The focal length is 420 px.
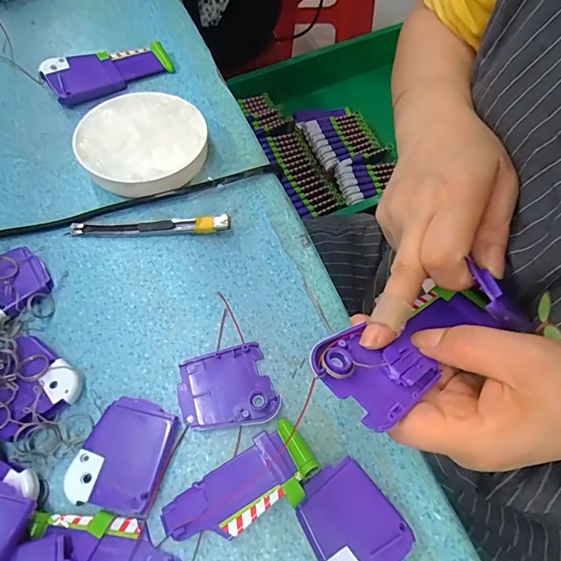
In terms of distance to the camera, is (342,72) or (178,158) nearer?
(178,158)

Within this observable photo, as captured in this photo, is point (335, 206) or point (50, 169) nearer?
point (50, 169)

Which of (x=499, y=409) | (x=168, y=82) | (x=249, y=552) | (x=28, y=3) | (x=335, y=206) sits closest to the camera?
(x=499, y=409)

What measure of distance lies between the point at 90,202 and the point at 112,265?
0.216 ft

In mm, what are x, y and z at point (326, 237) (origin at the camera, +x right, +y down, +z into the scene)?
(49, -46, 448)

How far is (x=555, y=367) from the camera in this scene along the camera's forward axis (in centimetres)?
18.9

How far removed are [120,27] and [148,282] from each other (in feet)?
1.043

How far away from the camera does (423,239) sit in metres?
0.230

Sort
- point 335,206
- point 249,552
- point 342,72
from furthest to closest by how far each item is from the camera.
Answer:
1. point 342,72
2. point 335,206
3. point 249,552

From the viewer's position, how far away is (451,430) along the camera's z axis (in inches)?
7.51

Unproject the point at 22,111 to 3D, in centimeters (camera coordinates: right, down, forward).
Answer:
(-24.5, -16.1, 39.6)

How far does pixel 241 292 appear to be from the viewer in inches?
12.45

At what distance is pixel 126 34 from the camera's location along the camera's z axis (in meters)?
0.454

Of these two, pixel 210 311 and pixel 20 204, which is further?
pixel 20 204

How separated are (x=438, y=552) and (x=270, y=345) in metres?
0.158

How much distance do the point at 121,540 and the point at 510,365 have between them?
0.225 metres

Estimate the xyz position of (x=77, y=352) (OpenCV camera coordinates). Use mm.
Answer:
(-141, 50, 290)

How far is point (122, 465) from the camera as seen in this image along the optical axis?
24.6 centimetres

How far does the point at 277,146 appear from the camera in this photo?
739 mm

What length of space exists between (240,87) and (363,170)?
277 millimetres

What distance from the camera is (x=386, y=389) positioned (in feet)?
0.696

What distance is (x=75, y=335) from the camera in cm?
29.5

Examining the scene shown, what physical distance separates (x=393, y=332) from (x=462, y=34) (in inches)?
10.27
